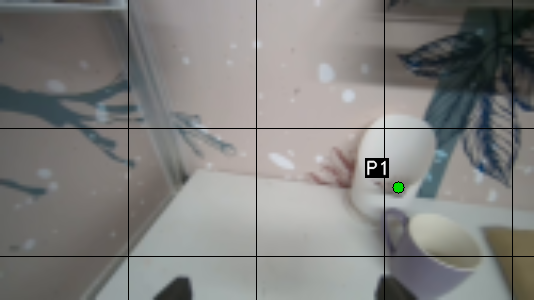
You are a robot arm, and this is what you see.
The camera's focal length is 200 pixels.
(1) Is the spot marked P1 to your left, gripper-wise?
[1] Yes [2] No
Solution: [2] No
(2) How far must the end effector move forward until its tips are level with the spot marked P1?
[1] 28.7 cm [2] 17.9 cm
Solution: [2] 17.9 cm
